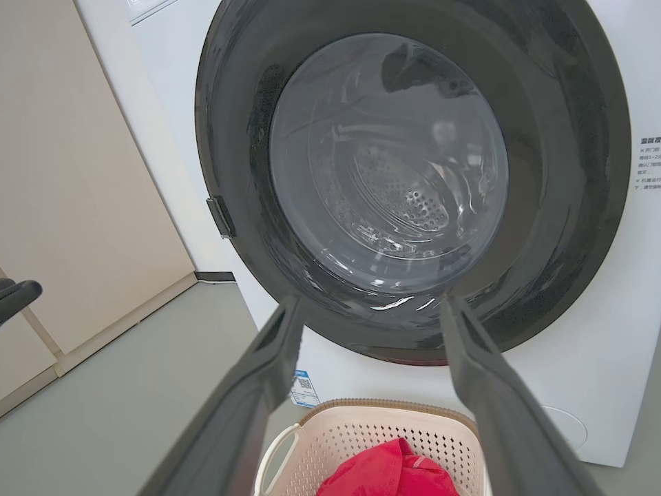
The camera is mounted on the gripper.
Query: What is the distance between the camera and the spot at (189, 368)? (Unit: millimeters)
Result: Around 1064 millimeters.
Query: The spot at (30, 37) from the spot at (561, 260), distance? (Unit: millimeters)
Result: Around 1702 millimeters.
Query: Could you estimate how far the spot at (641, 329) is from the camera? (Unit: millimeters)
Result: Around 359 millimeters.
